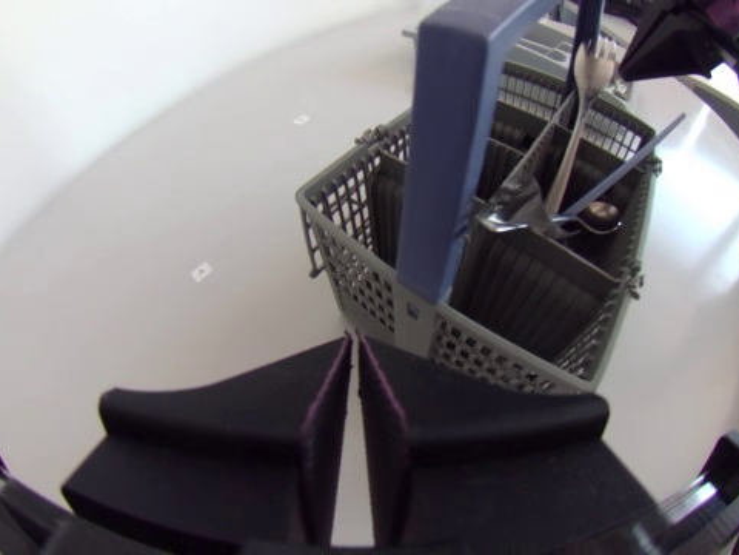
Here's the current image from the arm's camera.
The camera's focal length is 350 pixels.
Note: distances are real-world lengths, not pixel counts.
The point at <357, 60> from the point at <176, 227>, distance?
Estimated: 396 mm.
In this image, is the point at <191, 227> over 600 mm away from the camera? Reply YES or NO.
NO.
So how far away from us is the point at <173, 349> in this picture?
It's roughly 245 mm from the lens.
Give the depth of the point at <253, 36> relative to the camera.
Its depth is about 515 mm.
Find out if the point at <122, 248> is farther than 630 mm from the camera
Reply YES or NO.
NO.
